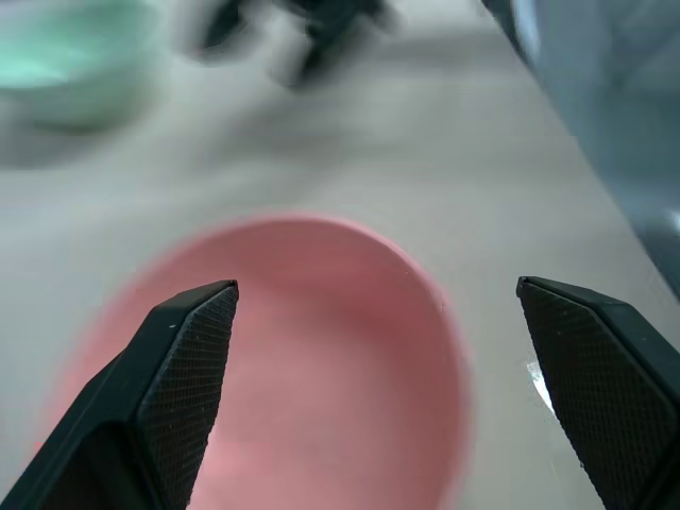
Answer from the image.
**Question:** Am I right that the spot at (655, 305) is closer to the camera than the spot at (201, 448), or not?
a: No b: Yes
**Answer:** a

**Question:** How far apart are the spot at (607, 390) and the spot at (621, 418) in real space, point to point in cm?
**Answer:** 0.5 centimetres

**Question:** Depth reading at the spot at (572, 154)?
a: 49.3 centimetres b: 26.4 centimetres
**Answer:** b

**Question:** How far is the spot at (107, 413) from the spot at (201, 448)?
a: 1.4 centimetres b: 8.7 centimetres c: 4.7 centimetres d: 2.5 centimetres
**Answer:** d

